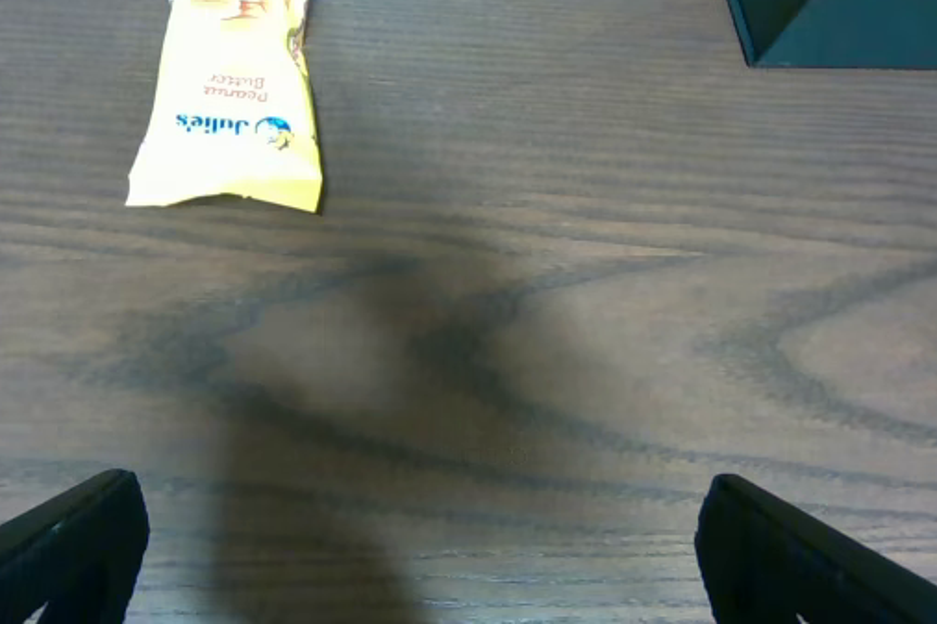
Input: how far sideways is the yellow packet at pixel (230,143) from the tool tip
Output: 64 mm to the left
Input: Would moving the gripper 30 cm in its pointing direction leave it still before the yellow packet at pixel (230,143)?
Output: no
